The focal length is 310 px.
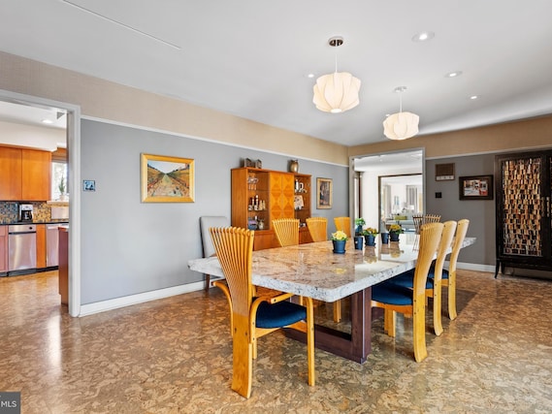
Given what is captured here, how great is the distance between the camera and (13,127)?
17.7 feet

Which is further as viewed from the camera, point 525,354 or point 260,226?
point 260,226

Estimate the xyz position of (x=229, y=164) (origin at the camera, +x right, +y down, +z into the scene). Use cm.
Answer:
(-73, -66, 483)

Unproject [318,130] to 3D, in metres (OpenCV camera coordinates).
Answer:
(0.80, -1.46, 5.98)

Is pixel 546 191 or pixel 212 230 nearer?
pixel 212 230

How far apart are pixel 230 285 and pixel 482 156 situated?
5.70m

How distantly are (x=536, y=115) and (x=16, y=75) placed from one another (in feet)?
23.1

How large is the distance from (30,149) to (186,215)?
377 cm

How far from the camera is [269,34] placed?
2.73 meters

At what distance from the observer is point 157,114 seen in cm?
395

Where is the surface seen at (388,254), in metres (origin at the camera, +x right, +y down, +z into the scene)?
(0.95, 0.40, 2.70)

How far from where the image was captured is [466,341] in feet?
9.06

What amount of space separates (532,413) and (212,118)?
14.4 feet

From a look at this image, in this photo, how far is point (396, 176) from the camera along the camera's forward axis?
1221 cm

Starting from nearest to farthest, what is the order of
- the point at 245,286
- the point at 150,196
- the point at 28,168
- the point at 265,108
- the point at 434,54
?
the point at 245,286 → the point at 434,54 → the point at 150,196 → the point at 265,108 → the point at 28,168

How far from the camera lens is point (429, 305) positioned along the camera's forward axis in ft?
12.5

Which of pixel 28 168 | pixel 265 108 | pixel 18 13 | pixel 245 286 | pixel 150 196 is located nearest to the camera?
pixel 245 286

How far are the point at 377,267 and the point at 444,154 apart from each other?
496 centimetres

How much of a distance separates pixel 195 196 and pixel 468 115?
4.45 m

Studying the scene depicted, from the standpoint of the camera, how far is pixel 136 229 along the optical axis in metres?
3.76

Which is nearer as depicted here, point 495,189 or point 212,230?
point 212,230

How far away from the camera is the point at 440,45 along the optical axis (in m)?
2.96

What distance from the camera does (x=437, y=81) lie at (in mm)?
3832
